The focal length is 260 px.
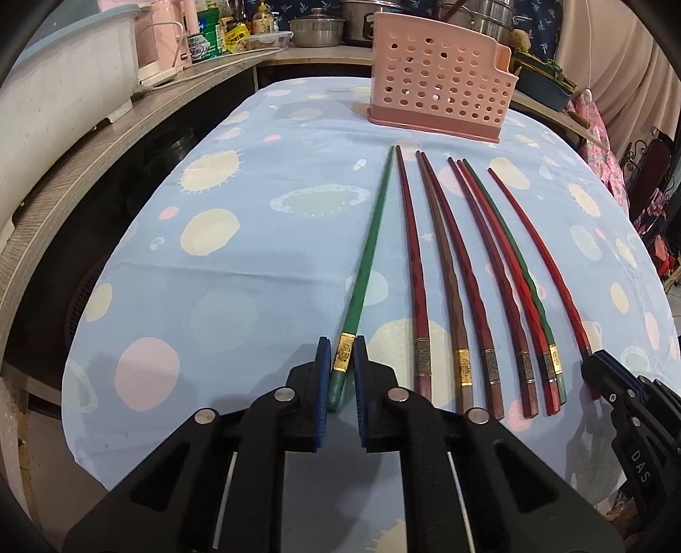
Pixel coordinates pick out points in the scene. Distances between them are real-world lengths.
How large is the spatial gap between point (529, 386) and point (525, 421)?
20mm

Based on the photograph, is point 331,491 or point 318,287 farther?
point 318,287

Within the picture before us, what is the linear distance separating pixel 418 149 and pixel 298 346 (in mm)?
227

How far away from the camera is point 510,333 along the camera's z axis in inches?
5.17

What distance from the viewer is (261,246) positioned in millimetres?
164

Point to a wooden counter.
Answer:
(106, 144)

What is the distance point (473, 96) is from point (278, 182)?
10.03 inches

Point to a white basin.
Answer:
[64,81]

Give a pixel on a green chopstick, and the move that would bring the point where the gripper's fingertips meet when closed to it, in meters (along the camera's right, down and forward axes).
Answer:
(370, 246), offset (0.019, -0.053, 0.034)

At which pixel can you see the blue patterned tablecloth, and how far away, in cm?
(255, 272), 15.3 cm

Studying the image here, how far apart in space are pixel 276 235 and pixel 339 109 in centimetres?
24.5

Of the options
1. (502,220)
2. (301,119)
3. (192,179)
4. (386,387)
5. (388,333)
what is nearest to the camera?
(386,387)

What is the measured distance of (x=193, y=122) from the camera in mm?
426

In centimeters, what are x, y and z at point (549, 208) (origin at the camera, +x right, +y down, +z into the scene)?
(21.9, -7.1, 20.5)

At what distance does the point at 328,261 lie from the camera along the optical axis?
0.520 ft

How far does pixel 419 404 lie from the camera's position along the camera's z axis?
0.071 metres

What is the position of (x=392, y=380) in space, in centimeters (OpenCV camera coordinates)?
(1.9, 3.8, 8.9)

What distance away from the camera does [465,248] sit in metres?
0.168

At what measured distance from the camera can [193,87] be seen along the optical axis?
0.248 meters

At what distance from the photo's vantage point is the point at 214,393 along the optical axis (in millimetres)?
111

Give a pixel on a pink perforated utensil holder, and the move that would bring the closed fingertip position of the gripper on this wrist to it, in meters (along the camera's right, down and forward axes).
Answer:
[438,81], offset (0.111, -0.257, 0.091)

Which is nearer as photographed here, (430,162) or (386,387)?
(386,387)
